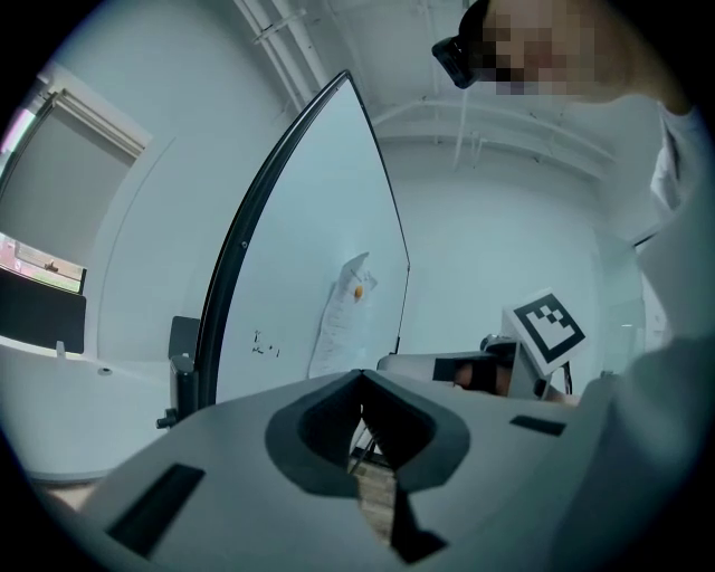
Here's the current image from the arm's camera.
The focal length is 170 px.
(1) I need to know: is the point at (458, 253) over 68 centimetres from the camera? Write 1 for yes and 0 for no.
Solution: 1
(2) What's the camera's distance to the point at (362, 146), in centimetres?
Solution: 33.0 centimetres
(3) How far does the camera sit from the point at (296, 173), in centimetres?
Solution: 18.0 centimetres
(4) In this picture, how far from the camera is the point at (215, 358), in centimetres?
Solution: 11.7 centimetres
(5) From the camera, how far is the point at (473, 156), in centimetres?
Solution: 134.6 centimetres
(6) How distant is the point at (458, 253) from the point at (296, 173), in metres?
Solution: 1.416 metres
